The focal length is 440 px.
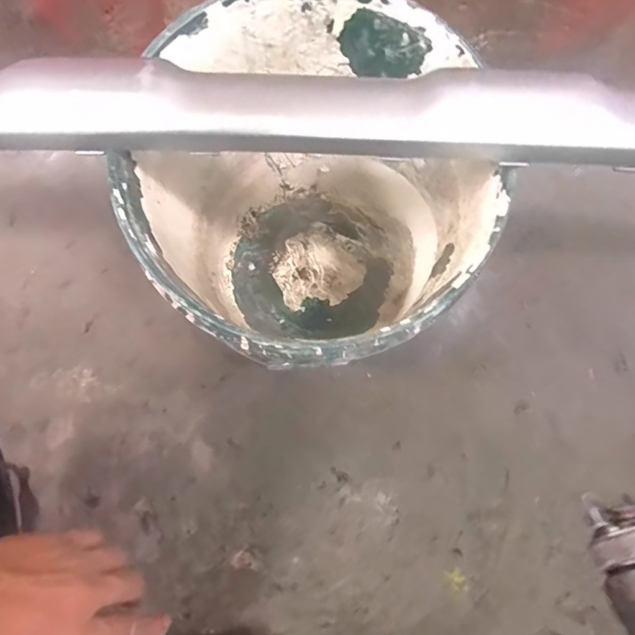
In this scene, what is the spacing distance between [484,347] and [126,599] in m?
0.52

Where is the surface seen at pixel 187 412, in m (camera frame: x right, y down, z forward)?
(-0.175, 0.128, 0.604)

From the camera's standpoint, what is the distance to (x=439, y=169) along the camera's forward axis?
0.46m

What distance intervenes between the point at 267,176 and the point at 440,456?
1.482 feet

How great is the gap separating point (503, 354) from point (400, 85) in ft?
1.48

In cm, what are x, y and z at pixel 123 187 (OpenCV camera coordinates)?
(-14.3, -9.7, 33.2)

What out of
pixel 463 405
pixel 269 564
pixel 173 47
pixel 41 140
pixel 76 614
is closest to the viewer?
pixel 76 614

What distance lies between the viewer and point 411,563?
57.2 centimetres

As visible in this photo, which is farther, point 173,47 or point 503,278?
point 503,278

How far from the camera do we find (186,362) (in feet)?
2.01

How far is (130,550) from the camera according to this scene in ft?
1.83

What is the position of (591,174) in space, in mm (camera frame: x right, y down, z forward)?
(442, -229, 700)

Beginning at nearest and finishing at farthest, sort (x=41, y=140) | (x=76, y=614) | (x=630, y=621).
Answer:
(x=630, y=621) < (x=76, y=614) < (x=41, y=140)

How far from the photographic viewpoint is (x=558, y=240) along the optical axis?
0.68m

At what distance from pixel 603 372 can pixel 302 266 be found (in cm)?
46.3

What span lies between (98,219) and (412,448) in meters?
0.57

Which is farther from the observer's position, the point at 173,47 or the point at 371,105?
the point at 173,47

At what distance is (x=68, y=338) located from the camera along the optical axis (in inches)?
24.56

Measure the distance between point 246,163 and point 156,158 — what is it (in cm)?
17.5

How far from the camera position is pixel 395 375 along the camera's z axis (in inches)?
24.85

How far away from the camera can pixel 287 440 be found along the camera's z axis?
60.6 cm

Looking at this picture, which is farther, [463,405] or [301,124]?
[463,405]

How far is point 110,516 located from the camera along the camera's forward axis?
0.57 m
